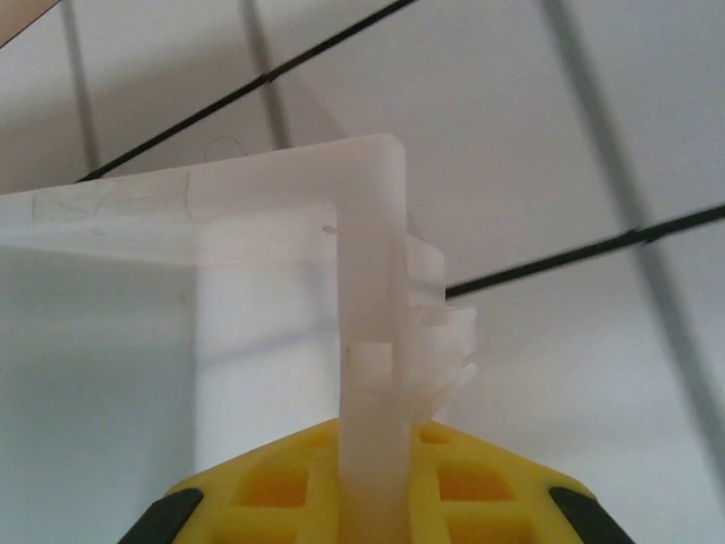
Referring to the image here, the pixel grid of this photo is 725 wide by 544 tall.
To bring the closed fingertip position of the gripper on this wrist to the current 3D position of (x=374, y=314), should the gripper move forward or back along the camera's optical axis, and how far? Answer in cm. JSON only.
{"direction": "back", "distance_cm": 2.9}

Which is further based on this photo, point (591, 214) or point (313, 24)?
point (313, 24)

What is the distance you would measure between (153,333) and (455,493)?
0.153 meters

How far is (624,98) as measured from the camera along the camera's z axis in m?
0.125

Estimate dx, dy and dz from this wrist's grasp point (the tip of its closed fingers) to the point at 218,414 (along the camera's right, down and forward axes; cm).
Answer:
(-5.7, 1.8, 7.9)

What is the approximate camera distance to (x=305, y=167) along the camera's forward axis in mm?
70

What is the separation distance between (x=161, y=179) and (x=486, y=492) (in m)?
0.073

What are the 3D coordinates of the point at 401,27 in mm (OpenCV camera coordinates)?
(14, -85, 152)

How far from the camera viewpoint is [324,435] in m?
0.071

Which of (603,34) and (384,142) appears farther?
(603,34)

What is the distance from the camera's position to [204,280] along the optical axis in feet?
0.570

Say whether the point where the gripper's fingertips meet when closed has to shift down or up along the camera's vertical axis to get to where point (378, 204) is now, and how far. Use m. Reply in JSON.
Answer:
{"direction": "up", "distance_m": 0.045}

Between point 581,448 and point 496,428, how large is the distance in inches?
0.91

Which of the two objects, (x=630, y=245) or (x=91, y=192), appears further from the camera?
(x=630, y=245)

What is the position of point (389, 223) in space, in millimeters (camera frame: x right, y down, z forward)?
(4, -8, 65)

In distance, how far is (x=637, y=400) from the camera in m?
0.120

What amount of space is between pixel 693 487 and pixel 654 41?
4.70 inches

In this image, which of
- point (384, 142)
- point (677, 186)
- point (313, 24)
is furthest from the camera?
point (313, 24)

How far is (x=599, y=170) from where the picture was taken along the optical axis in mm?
126

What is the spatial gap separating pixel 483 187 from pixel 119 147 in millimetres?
165

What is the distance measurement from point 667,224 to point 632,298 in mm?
22

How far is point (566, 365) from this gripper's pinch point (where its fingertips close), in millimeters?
66

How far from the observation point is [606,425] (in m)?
0.122

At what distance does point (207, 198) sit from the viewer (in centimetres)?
7.5

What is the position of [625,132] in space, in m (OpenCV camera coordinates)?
(0.074, -0.041, 0.124)

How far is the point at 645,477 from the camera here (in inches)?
4.64

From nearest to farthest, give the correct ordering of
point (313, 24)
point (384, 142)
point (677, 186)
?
1. point (384, 142)
2. point (677, 186)
3. point (313, 24)
